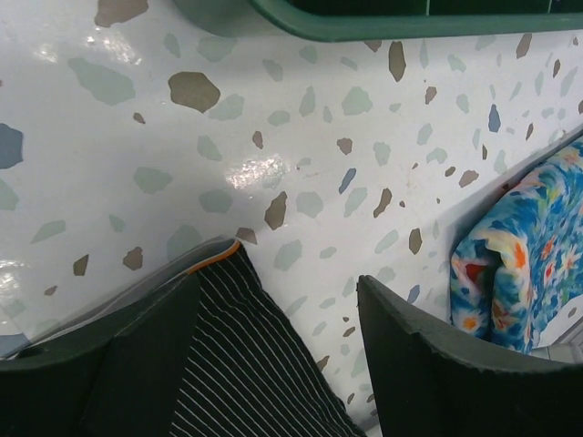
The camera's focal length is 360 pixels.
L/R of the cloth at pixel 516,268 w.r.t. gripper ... right
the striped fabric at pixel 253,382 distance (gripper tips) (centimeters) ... 9.8
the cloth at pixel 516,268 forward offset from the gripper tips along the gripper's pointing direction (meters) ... 0.051
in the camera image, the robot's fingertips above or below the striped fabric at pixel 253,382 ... above
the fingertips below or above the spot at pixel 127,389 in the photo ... above
